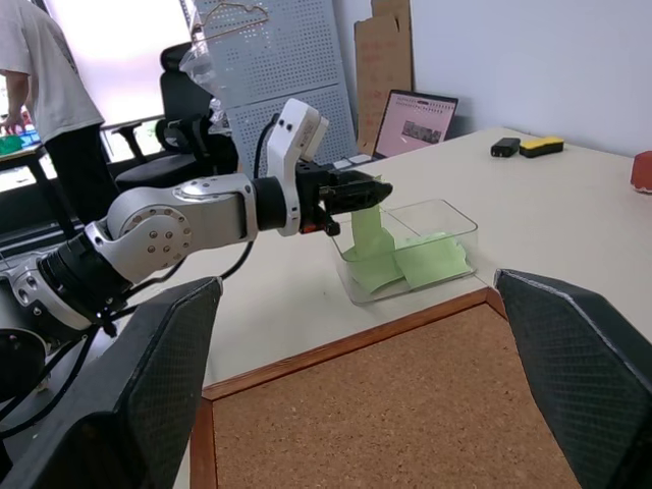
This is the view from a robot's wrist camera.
If I'm looking through this camera, how far away is the spot at (x=247, y=398), in inches?
approximately 12.6in
How far does the camera sit from the green note at (x=366, y=239), in inches?
approximately 16.7in
If I'm looking through this camera, how far away is the spot at (x=609, y=182), in inches?
approximately 21.9in
Given 5.3in, is the spot at (x=473, y=435) nearer the camera than that? (yes/no)
no
Find which of the spot at (x=136, y=404) and the spot at (x=510, y=411) lies farther from the camera.
the spot at (x=510, y=411)
How far away does the spot at (x=582, y=455) sit from the point where this was shot, in inches?
approximately 2.7in
camera to the spot at (x=150, y=358) distance pls
(in inches)
approximately 2.5in
Estimate the true distance between the spot at (x=136, y=404) and the green note at (x=366, y=239). (in inches)
approximately 14.7in
